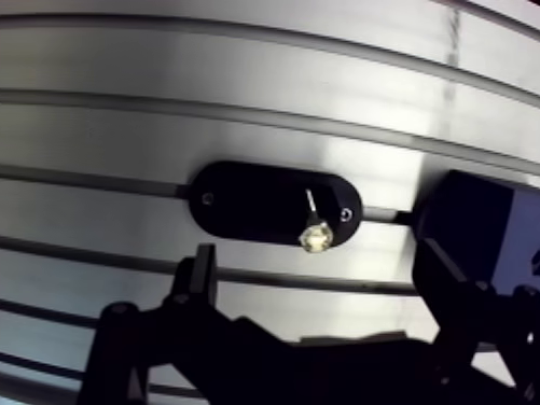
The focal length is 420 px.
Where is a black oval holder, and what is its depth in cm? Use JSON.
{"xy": [246, 196], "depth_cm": 23.4}
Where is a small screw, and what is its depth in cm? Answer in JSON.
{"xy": [208, 197], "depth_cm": 23.8}
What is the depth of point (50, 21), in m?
0.223
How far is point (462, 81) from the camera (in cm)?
24.1
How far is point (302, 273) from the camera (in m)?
0.262
